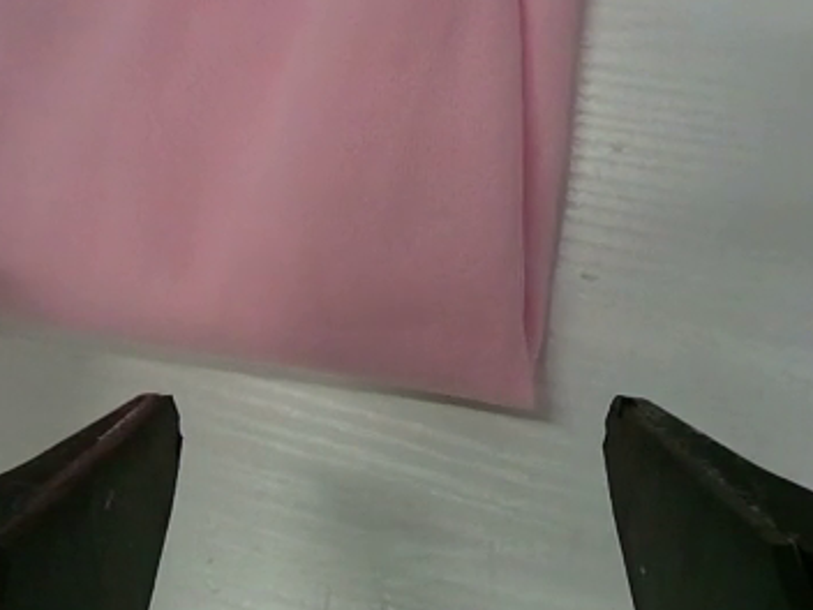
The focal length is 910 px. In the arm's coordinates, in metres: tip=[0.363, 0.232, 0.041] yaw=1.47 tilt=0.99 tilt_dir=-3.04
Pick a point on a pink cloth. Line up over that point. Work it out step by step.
Pink cloth: at (202, 21)
Going straight down, the gripper lands at: (443, 411)
Error right in the picture ≈ -0.043 m
Error up in the picture ≈ 0.078 m
Picture right, in the arm's axes = (cos(yaw), sin(yaw)) = (cos(1.47), sin(1.47)) = (0.101, 0.995)
Picture up, in the arm's axes = (-sin(yaw), cos(yaw)) = (-0.995, 0.101)
Move = error right * picture right + error up * picture up = -0.043 * (0.101, 0.995) + 0.078 * (-0.995, 0.101) = (-0.082, -0.035) m
Target = tip + move = (0.363, 0.232) + (-0.082, -0.035) = (0.281, 0.197) m
Length of the move = sqrt((-0.082)^2 + (-0.035)^2) = 0.089 m
Lined up before moving (within 0.02 m)? 0.089 >= 0.02, so no
